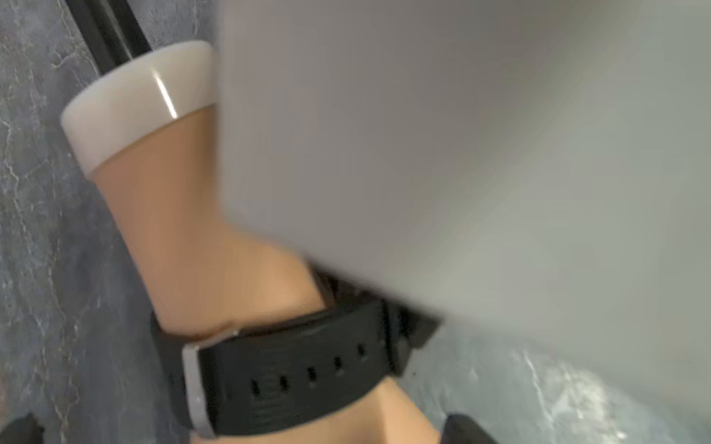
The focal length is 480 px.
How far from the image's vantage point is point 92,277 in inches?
7.45

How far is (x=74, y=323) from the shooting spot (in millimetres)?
184

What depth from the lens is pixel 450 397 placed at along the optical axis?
0.187m

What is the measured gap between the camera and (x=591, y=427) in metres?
0.188

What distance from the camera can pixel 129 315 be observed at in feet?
0.613

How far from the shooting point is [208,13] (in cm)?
22.1

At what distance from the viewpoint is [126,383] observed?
181 millimetres

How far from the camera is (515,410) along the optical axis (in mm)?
187

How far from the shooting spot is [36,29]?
0.716ft
